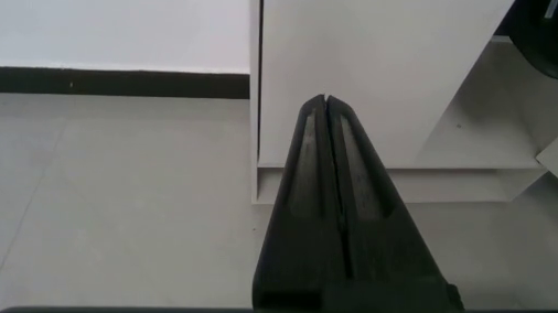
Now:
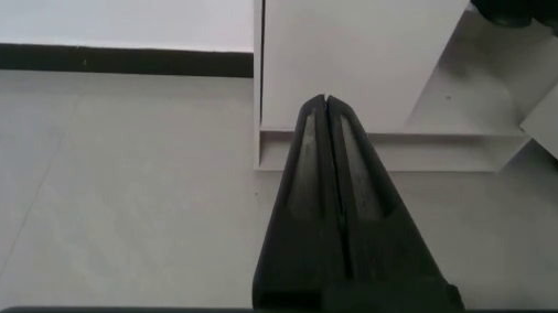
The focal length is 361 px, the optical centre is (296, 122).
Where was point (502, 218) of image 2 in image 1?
[516, 254]
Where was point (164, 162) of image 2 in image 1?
[155, 194]
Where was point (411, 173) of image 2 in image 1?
[422, 204]
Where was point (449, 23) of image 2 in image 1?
[467, 59]
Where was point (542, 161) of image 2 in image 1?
[557, 190]
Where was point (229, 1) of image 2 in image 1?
[225, 22]
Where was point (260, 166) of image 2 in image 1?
[258, 200]
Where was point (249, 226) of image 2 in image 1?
[245, 266]
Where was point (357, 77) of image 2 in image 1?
[364, 114]
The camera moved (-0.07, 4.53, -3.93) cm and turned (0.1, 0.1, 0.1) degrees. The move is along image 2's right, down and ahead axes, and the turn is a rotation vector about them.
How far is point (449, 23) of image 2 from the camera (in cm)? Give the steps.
Match in image 1: (467, 59)
Lens distortion: small
Without the rotation = (467, 59) rotated by (-0.1, -0.1, -0.1) degrees = (466, 59)
Shift in y = 59 - 23 = 36 px
Pixels from centre = 59 - 122 = -63 px
Depth = (focal length · move down - pixels from centre · move ahead) / shift = (361 · 4.53 - (-63) · (-3.93)) / 36 = (1635.33 - 247.59) / 36 = 1387.74 / 36 = 38.5 cm
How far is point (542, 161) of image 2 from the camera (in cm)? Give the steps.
Match in image 1: (557, 190)
Lens distortion: small
Without the rotation = (557, 190) rotated by (-0.1, -0.1, -0.1) degrees = (556, 190)
Shift in y = 190 - 161 = 29 px
Pixels from centre = 190 - 122 = 68 px
Depth = (focal length · move down - pixels from centre · move ahead) / shift = (361 · 4.53 - 68 · (-3.93)) / 29 = (1635.33 - (-267.24)) / 29 = 1902.57 / 29 = 65.6 cm
